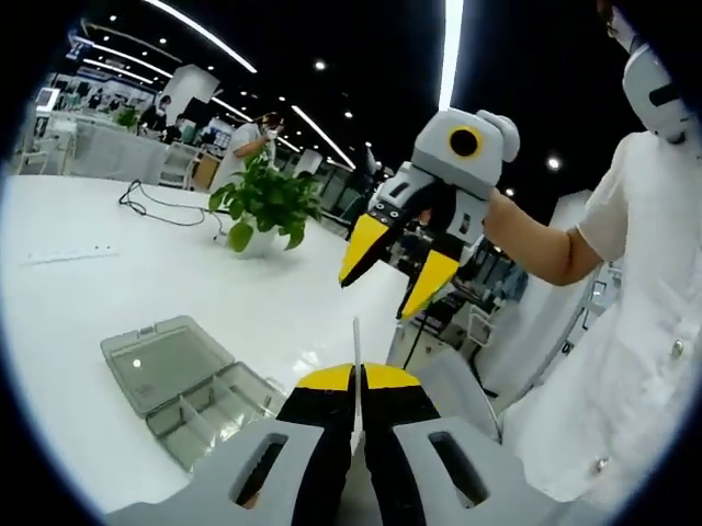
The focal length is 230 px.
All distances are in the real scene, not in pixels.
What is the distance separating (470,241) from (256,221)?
587 millimetres

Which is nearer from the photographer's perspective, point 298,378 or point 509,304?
point 298,378

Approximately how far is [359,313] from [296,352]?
0.324m

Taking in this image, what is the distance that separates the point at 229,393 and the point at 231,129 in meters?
5.998

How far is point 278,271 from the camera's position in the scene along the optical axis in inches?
26.74

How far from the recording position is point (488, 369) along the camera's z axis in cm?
206.2

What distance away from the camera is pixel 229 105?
167.02 inches

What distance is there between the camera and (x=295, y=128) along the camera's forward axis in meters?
4.894

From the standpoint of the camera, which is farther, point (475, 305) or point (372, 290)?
point (475, 305)

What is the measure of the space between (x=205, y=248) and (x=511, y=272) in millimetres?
3025

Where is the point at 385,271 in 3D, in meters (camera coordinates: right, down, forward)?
(0.197, 0.062, 1.526)

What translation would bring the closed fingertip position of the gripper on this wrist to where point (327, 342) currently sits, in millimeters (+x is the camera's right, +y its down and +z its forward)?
(-64, 113, 352)

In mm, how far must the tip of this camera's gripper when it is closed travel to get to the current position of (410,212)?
114

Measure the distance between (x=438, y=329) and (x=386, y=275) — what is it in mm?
1931

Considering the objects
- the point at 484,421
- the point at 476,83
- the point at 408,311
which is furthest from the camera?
the point at 476,83

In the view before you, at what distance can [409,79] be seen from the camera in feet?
7.937

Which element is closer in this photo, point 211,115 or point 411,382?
point 411,382

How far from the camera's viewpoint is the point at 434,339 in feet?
9.240

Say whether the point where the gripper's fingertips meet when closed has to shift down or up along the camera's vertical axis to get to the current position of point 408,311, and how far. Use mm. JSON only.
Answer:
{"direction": "up", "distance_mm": 32}

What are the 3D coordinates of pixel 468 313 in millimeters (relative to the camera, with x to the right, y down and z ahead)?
(1345, 622, 2473)

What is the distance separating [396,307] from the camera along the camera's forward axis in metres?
0.924

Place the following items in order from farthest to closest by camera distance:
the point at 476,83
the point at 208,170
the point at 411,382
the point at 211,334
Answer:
the point at 208,170 → the point at 476,83 → the point at 211,334 → the point at 411,382

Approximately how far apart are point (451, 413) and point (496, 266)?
4.847 meters

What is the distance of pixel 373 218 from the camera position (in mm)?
153

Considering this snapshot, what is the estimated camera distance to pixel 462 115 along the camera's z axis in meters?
0.137

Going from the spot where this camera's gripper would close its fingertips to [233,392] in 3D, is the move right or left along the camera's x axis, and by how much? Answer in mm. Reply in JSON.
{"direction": "left", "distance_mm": 163}

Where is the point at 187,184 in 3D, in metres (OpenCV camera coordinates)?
(-2.135, -0.976, 2.232)
